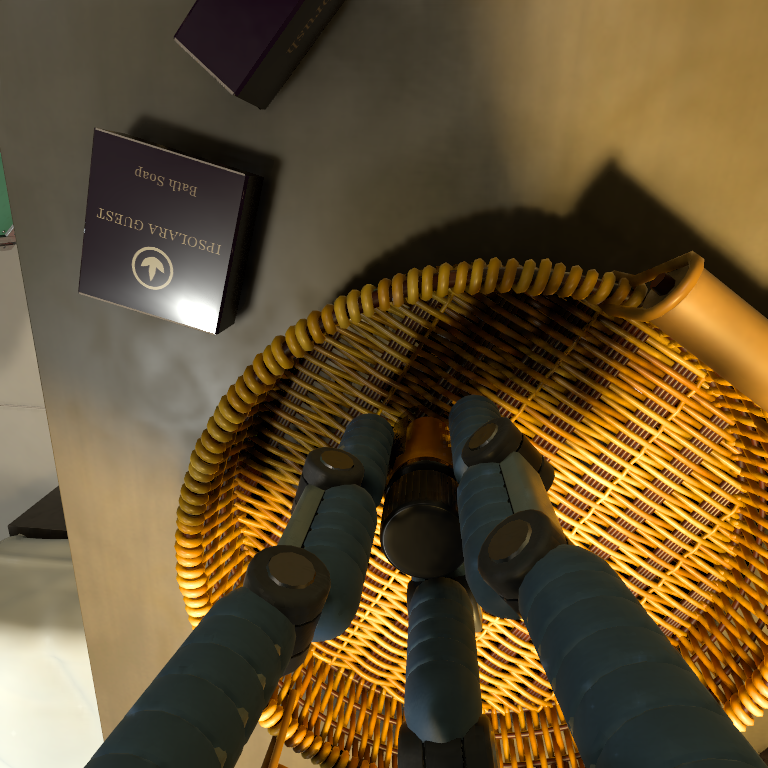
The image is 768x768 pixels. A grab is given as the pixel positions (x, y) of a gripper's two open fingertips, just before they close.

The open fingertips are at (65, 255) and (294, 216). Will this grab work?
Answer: Yes

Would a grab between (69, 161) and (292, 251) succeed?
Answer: Yes

